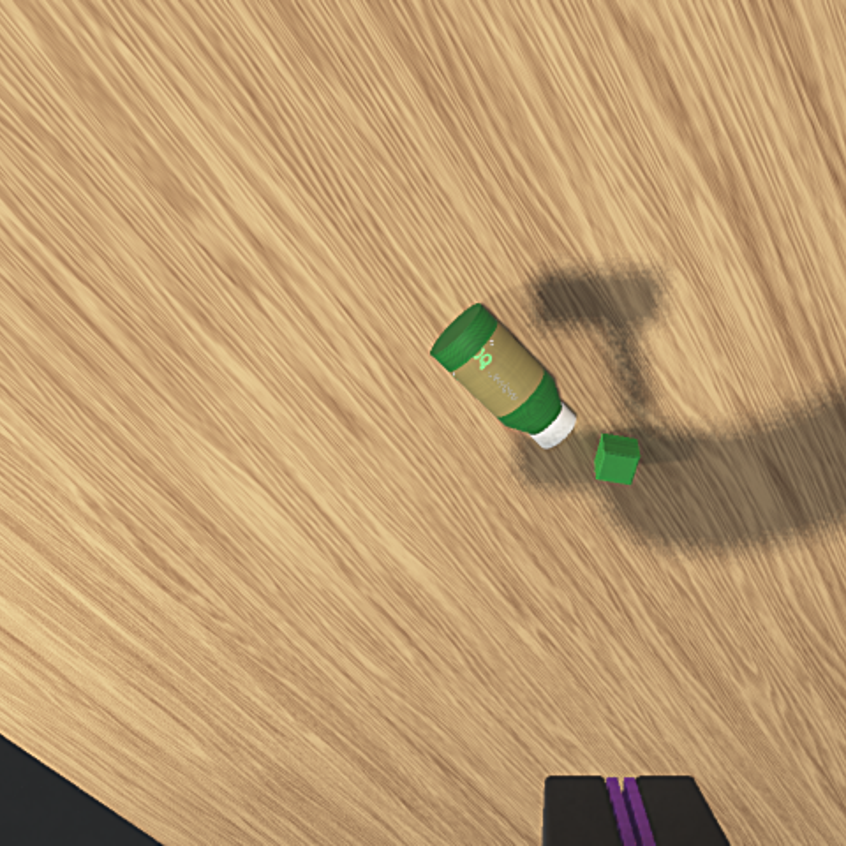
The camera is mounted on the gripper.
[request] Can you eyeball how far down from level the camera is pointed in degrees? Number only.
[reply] 56
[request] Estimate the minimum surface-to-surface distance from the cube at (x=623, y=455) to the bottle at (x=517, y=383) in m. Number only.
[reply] 0.031
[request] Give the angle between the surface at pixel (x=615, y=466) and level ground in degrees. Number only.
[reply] 0
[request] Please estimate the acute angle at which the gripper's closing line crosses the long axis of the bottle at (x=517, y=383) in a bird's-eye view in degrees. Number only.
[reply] 45
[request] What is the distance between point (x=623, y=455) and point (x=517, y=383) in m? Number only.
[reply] 0.094
